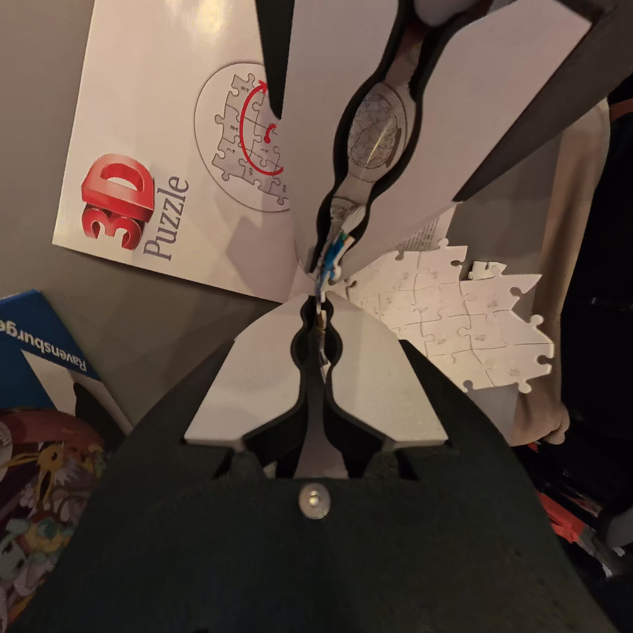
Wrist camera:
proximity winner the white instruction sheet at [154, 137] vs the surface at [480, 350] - the white instruction sheet at [154, 137]
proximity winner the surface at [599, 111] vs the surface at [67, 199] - the surface at [67, 199]
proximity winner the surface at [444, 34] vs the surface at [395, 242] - the surface at [444, 34]
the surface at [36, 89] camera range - 4 inches
